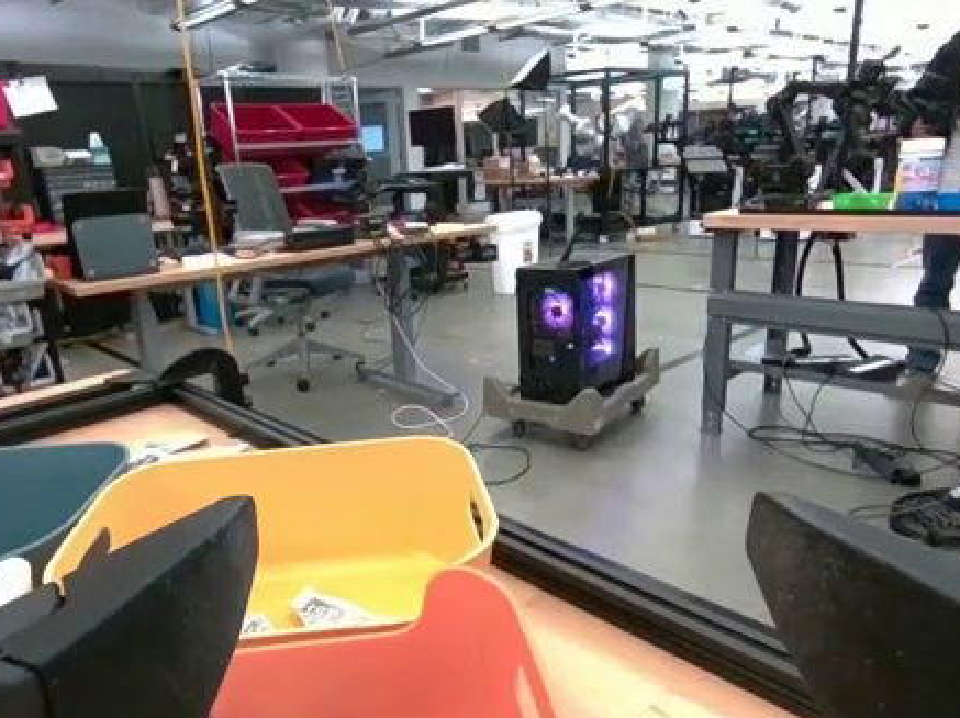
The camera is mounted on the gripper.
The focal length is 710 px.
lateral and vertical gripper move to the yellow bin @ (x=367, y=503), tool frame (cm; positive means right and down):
-5.0, 16.2
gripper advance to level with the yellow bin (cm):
29.4
